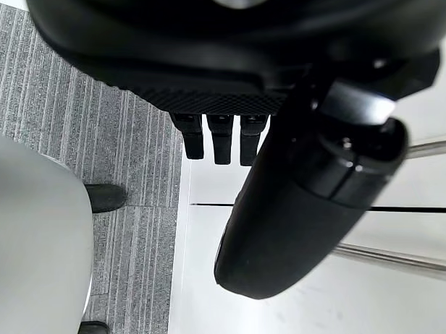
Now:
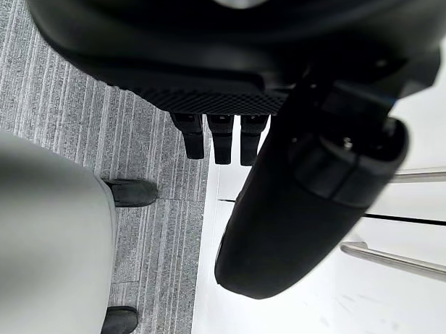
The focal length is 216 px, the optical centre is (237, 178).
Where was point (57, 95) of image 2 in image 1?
[16, 102]
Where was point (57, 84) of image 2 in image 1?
[16, 91]
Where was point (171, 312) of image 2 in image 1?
[145, 324]
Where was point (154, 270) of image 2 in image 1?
[124, 280]
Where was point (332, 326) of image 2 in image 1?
[287, 320]
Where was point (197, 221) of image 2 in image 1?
[170, 228]
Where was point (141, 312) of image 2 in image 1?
[111, 326]
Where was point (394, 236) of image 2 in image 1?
hidden
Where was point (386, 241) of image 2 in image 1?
hidden
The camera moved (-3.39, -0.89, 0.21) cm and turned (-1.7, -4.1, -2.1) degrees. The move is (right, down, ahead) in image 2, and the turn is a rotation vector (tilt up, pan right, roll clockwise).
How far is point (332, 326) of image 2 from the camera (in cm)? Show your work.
In image 1: (287, 320)
Lens distortion: small
Corrected for the turn = (287, 320) rotated by (1.7, 4.1, 2.1) degrees = (297, 315)
Disparity in x = 297 - 332 = -35 px
Pixels from centre = 297 - 237 = 60 px
Depth = (focal length × move right - pixels from centre × move ahead) / disparity = (216 × (-3.39) - 60 × 0.21) / (-35) = (-732.24 - 12.6) / (-35) = -744.84 / (-35) = 21.3 cm
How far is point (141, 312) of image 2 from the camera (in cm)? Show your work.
In image 1: (111, 326)
Lens distortion: small
Corrected for the turn = (111, 326) rotated by (1.7, 4.1, 2.1) degrees = (128, 307)
Disparity in x = 128 - 141 = -13 px
Pixels from centre = 128 - 237 = -109 px
Depth = (focal length × move right - pixels from centre × move ahead) / disparity = (216 × (-3.39) - (-109) × 0.21) / (-13) = (-732.24 - (-22.89)) / (-13) = -709.35 / (-13) = 54.6 cm
